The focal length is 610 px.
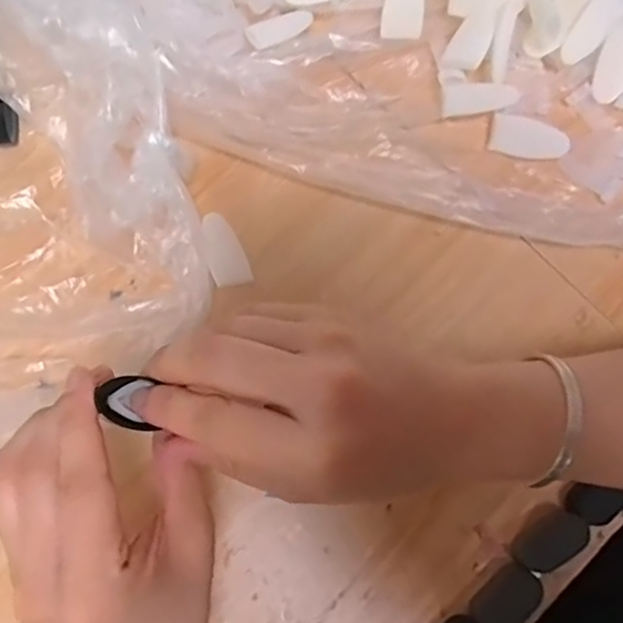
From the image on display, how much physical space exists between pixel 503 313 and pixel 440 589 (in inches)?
6.09

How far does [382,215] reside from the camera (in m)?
0.363

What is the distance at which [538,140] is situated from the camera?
14.36 inches

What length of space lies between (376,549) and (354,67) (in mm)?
284

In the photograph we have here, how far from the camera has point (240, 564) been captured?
32.2 centimetres

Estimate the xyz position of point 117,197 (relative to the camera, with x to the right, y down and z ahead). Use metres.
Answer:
(-0.104, -0.061, 0.319)

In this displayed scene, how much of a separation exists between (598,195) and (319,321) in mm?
230

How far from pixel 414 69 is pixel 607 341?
197mm

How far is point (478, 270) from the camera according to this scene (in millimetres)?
360

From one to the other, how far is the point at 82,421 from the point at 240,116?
19.4cm

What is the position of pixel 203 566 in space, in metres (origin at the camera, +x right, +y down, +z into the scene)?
(-0.042, 0.100, 0.240)

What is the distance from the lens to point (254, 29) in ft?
1.191

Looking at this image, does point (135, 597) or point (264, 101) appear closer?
point (135, 597)

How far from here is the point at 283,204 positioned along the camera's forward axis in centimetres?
36.1

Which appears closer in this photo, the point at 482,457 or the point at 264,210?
the point at 482,457

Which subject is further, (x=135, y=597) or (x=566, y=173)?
(x=566, y=173)

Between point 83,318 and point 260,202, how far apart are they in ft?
0.398

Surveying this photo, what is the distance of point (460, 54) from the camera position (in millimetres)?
366

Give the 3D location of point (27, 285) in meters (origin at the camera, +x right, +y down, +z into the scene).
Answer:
(-0.164, -0.015, 0.344)

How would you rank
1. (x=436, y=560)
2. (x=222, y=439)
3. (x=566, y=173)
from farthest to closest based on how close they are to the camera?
1. (x=566, y=173)
2. (x=436, y=560)
3. (x=222, y=439)

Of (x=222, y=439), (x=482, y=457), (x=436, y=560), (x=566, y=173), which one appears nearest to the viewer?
(x=222, y=439)

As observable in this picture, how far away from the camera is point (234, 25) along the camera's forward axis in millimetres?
366

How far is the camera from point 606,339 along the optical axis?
35.5cm
